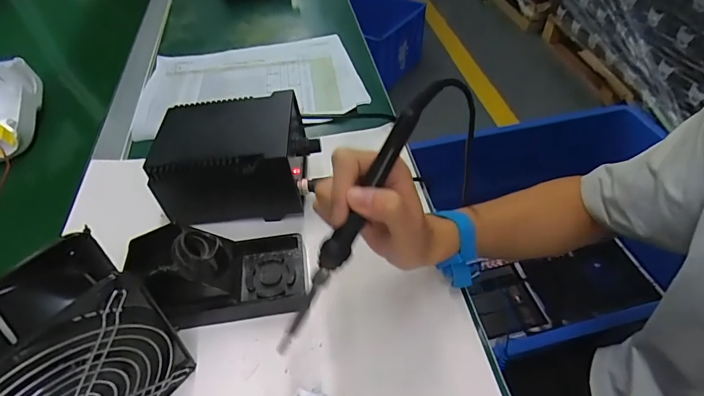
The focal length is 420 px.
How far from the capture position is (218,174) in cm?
40.3

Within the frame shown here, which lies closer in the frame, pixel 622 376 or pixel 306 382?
pixel 306 382

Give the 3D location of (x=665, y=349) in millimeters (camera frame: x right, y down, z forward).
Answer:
(279, 134, 366)

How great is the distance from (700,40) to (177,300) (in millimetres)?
1345

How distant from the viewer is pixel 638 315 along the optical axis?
51.9 centimetres

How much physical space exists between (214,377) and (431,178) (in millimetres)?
615

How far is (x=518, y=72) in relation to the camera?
1473 millimetres

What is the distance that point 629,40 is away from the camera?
1.27 meters

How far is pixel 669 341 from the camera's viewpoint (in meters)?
0.36

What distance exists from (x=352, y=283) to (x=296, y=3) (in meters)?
0.67

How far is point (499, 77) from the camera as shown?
1.49m

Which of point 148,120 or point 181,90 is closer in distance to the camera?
point 148,120

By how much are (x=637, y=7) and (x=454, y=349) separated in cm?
132.4

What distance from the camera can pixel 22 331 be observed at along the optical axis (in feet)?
0.71

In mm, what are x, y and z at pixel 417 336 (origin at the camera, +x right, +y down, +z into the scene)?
(57, 121, 364)

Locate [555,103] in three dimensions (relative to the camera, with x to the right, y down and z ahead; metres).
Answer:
(0.737, -0.342, 1.488)

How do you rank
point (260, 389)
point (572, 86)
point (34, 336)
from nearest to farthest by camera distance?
1. point (34, 336)
2. point (260, 389)
3. point (572, 86)

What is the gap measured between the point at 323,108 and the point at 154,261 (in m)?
0.30

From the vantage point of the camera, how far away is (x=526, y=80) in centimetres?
146.6

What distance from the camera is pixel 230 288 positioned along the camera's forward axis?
364mm

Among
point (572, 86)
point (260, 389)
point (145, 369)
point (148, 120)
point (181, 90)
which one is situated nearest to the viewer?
point (145, 369)

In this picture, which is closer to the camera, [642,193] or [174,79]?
[642,193]

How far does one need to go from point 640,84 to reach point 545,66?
299mm
